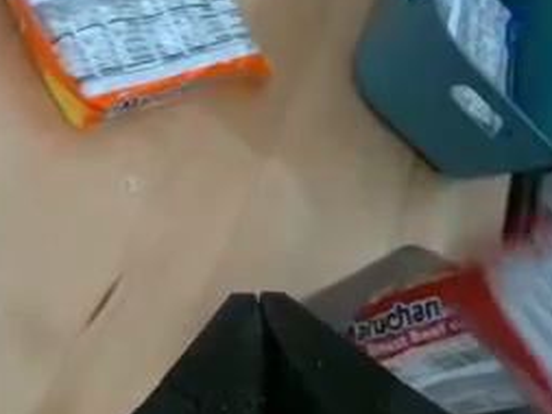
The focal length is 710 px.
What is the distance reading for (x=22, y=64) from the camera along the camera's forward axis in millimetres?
311

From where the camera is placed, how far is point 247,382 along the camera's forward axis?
7.5cm

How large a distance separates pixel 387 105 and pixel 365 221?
7.8 cm

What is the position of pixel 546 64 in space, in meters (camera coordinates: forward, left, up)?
(0.540, -0.195, 0.105)

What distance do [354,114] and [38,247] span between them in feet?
0.77

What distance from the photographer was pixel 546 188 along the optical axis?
542 millimetres

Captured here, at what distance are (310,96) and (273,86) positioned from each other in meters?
0.03

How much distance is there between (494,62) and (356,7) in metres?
0.11

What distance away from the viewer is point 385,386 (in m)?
0.08

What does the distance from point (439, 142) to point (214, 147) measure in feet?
0.53

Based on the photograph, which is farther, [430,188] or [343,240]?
[430,188]

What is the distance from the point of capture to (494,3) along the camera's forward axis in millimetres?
542

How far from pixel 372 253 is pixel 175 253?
137mm

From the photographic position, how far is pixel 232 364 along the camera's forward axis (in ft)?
0.26

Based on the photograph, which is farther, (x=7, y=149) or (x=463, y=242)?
(x=463, y=242)

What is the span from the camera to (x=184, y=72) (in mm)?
336

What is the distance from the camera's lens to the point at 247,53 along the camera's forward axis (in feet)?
1.20

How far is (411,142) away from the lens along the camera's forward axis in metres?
0.47

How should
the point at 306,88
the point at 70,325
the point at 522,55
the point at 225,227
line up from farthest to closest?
the point at 522,55
the point at 306,88
the point at 225,227
the point at 70,325

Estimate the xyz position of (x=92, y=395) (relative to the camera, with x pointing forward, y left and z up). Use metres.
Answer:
(0.286, 0.076, -0.078)

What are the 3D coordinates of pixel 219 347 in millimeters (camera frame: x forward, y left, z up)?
(85, 7, -17)

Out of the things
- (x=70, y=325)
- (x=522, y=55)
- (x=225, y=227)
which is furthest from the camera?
(x=522, y=55)

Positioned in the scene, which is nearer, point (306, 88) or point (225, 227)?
point (225, 227)
